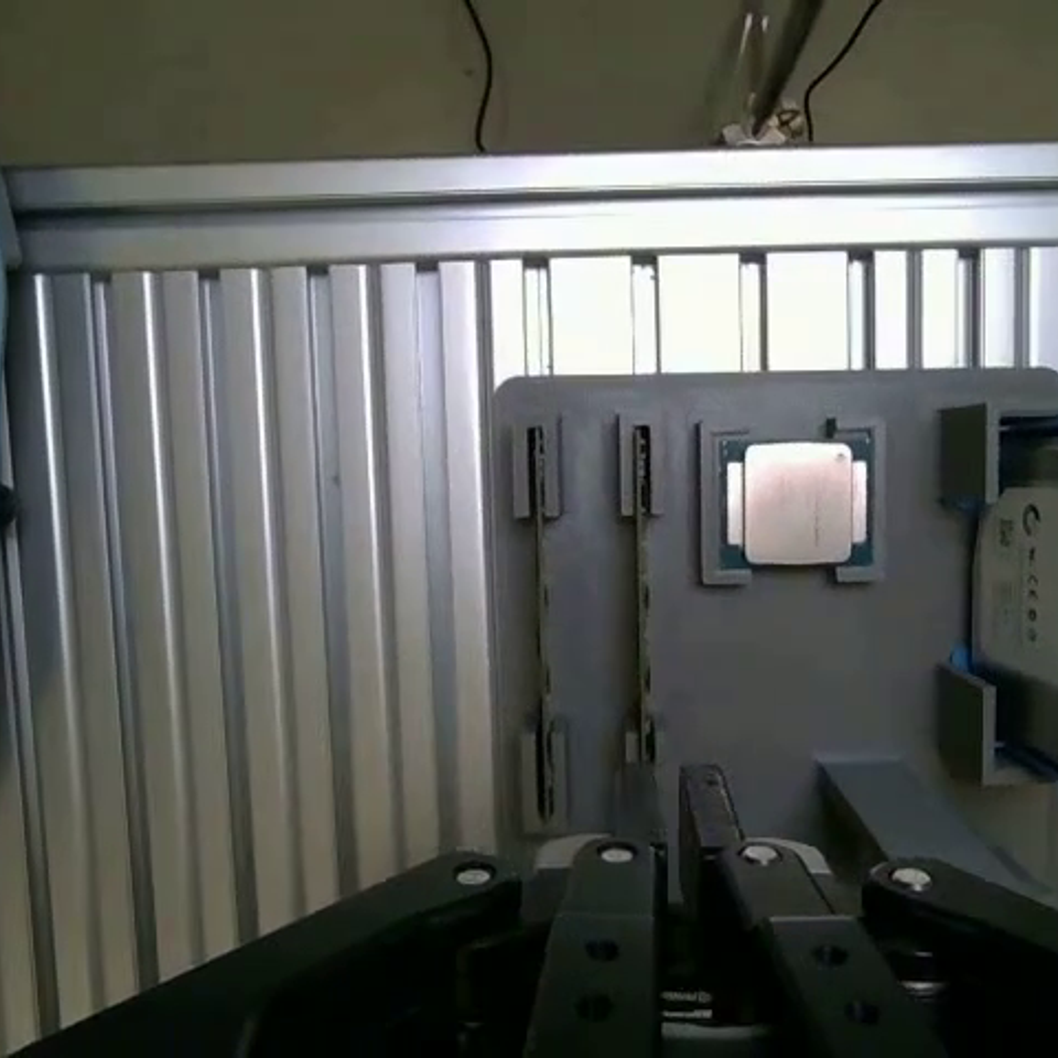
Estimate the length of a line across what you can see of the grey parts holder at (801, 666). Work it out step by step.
True size ~ 17.4 cm
Opposite edges: (496, 604), (967, 618)
Apparent size = sqrt((967 - 496)**2 + (618 - 604)**2) = 471 px
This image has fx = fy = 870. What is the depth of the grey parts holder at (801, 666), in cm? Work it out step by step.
Distance from the camera = focal length * true size / apparent size = 870 * 17.4 / 471 = 32.1 cm
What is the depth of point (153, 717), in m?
0.330
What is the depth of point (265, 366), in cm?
32.3
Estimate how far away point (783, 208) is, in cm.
31.8
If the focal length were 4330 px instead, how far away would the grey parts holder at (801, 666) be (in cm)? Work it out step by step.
Distance from the camera = focal length * true size / apparent size = 4330 * 17.4 / 471 = 160.0 cm
